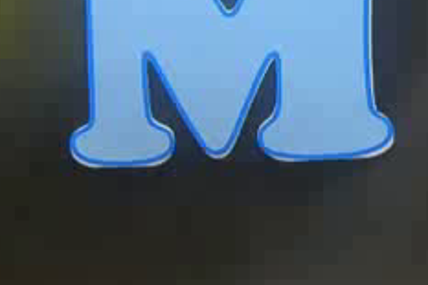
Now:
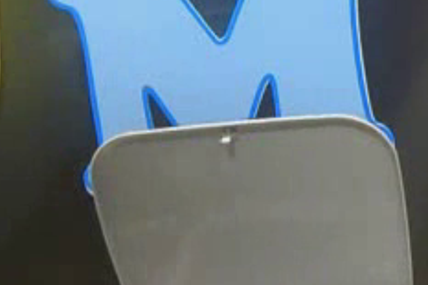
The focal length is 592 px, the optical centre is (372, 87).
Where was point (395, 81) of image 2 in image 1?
[401, 72]
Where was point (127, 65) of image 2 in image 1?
[130, 28]
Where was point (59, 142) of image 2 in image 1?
[49, 102]
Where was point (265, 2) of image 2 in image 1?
out of view
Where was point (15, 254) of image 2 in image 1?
out of view
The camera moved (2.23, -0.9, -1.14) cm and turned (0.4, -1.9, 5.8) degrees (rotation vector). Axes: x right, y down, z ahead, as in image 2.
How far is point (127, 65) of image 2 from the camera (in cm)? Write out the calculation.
In image 1: (130, 28)
Lens distortion: too large to triangulate
Estimated depth: about 58.5 cm
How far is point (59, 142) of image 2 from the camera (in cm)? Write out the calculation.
In image 1: (49, 102)
Lens distortion: too large to triangulate
Estimated depth: about 58.8 cm
